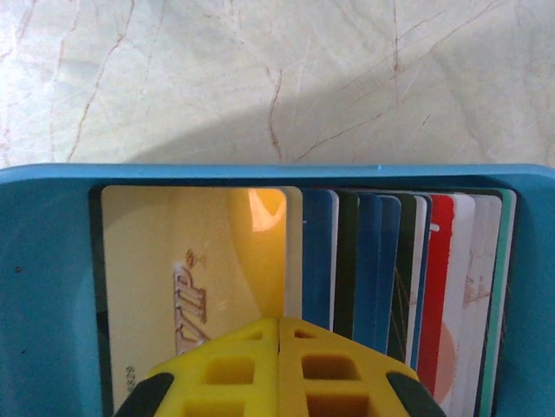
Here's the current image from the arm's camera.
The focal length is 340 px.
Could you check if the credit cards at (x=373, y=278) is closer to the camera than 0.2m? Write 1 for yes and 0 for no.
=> 1
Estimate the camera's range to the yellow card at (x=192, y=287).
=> About 0.097m
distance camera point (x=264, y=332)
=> About 0.082m
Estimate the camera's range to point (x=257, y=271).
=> About 0.094m
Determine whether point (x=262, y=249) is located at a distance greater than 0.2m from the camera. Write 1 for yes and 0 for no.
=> 0
